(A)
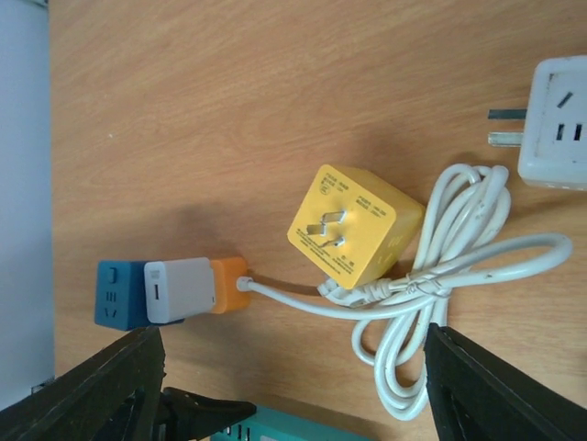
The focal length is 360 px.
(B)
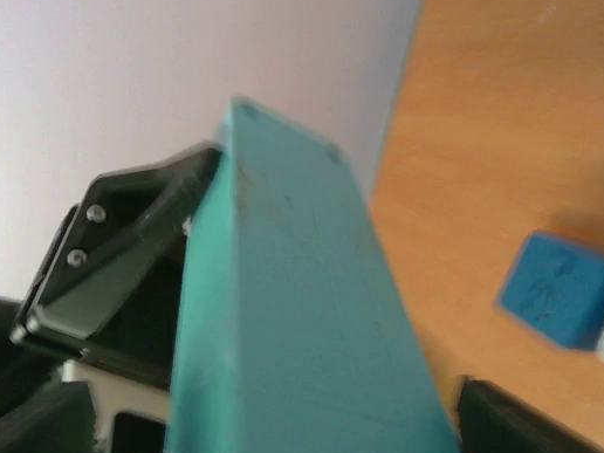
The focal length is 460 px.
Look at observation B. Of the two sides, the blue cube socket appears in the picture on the right.
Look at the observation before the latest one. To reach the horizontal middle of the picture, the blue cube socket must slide right.
